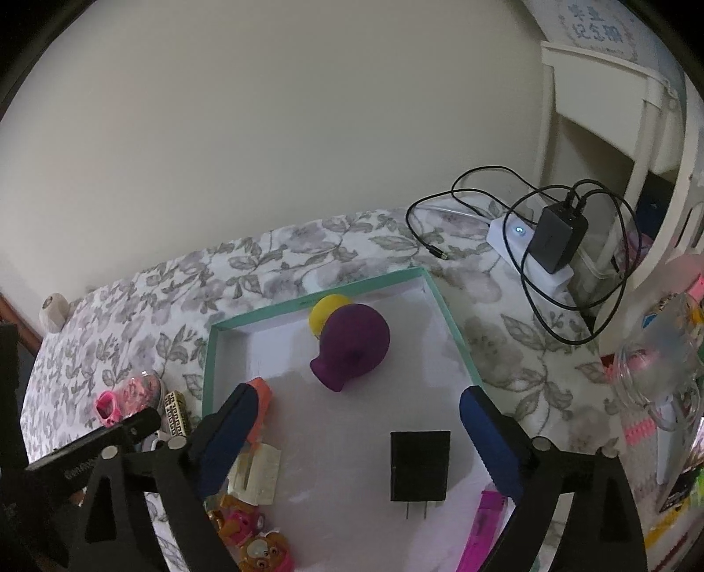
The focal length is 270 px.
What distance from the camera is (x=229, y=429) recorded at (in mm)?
83

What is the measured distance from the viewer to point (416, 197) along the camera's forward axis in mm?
405

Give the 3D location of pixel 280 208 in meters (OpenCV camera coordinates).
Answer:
(-0.124, -0.164, 0.404)

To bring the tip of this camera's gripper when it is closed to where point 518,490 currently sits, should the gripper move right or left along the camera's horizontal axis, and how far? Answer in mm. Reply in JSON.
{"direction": "right", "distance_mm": 46}

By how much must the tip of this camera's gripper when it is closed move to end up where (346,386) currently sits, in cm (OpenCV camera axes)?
(-1.0, 2.8, 9.6)

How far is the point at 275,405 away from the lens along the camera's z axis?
0.224 m

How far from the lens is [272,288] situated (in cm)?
30.9

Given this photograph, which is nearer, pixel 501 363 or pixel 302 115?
pixel 501 363

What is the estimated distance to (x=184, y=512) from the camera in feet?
0.136

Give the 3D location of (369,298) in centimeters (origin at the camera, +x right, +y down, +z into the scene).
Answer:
(1.3, -1.2, 27.2)

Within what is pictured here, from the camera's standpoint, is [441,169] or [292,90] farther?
[441,169]

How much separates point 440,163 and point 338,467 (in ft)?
1.365

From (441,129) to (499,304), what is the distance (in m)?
0.267

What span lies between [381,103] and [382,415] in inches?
14.79

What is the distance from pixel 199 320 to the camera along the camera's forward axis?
0.304 meters

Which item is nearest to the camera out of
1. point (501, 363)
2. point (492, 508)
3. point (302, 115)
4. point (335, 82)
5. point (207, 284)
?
point (492, 508)

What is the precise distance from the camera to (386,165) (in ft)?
1.193

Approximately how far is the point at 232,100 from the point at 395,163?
0.262 meters

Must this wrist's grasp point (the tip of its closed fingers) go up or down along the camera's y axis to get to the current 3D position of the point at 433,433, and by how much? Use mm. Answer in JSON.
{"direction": "down", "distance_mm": 46}

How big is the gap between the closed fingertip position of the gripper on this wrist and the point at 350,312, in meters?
0.082

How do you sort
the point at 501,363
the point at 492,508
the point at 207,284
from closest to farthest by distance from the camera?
the point at 492,508, the point at 501,363, the point at 207,284

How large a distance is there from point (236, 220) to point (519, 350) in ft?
1.456

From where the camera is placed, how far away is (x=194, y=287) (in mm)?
349

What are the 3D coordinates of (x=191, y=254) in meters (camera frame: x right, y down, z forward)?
(-0.289, -0.097, 0.404)

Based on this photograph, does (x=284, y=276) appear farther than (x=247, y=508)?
Yes

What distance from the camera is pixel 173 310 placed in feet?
1.063

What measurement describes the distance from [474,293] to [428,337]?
0.247 feet
